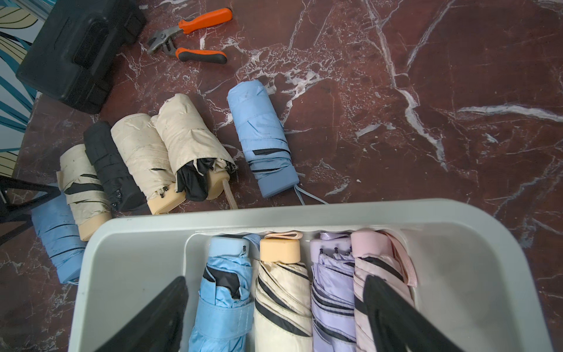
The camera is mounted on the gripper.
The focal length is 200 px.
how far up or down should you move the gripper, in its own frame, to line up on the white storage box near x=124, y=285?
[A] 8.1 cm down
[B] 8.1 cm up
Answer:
A
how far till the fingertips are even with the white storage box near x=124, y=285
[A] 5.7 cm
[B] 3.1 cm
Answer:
A
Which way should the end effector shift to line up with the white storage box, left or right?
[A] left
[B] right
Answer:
A
